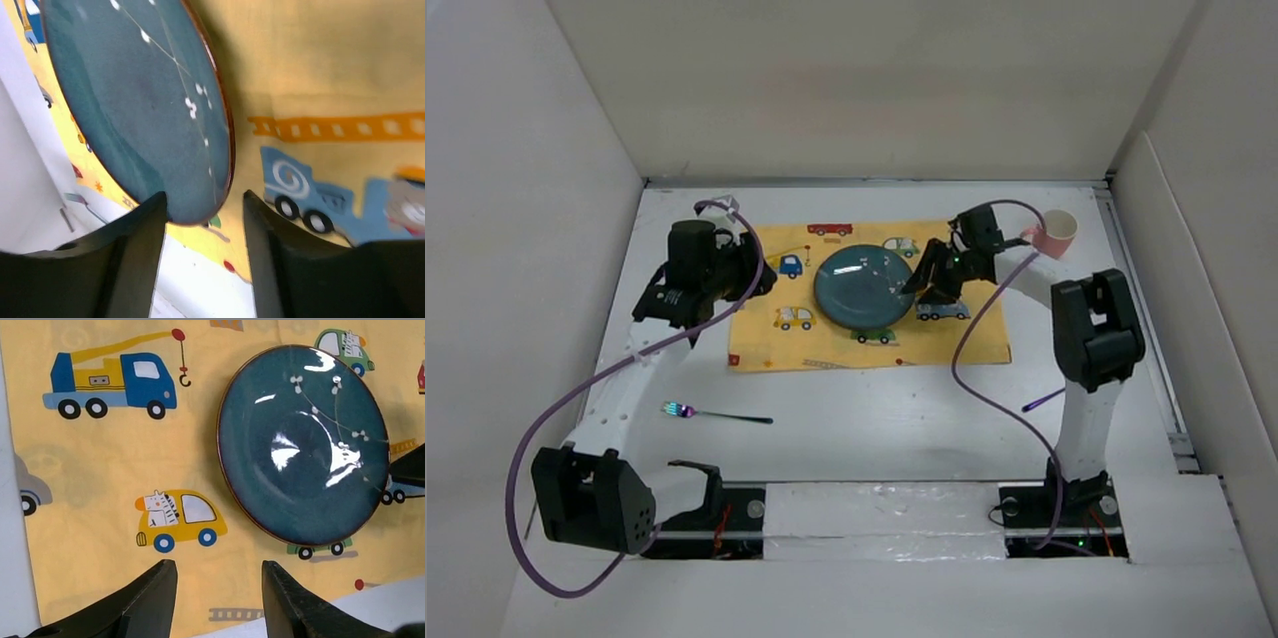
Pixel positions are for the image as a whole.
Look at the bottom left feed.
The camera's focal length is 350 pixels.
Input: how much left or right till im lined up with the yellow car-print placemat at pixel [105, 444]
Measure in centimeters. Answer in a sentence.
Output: Taken left-right from the claw, the yellow car-print placemat at pixel [105, 444] is located 10.7 cm to the left.
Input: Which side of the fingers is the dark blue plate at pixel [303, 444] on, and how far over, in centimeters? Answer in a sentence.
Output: Measured left/right from the fingertips, the dark blue plate at pixel [303, 444] sits 8.8 cm to the right.
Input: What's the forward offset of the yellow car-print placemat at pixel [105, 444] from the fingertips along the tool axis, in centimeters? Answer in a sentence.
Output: The remaining forward travel before the fingers are even with the yellow car-print placemat at pixel [105, 444] is 17.5 cm.
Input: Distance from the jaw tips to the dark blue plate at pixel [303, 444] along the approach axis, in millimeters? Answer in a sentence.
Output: In the gripper's forward direction, the gap from the tips to the dark blue plate at pixel [303, 444] measures 233 mm.
